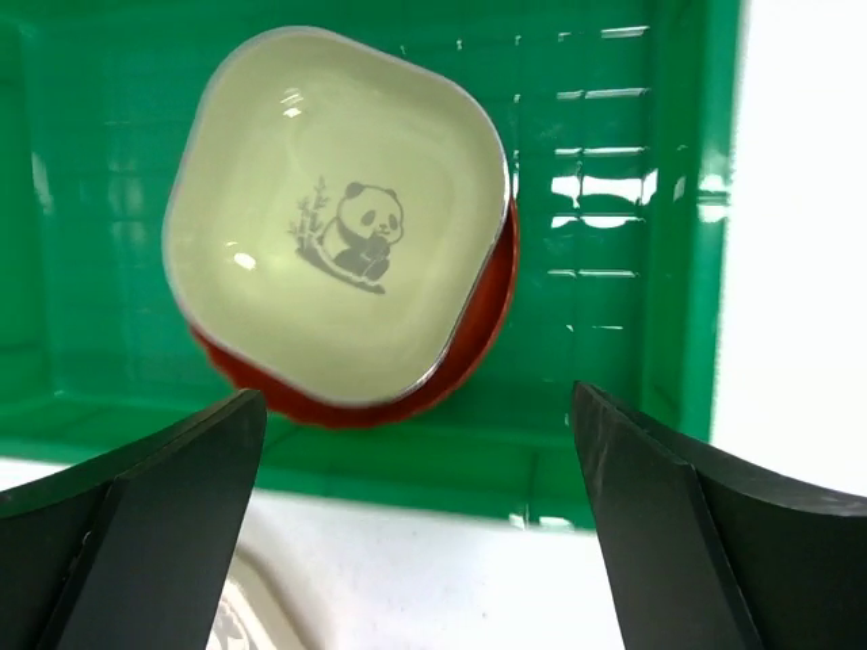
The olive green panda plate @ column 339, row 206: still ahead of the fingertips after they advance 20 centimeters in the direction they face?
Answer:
no
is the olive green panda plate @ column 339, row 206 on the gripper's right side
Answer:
no
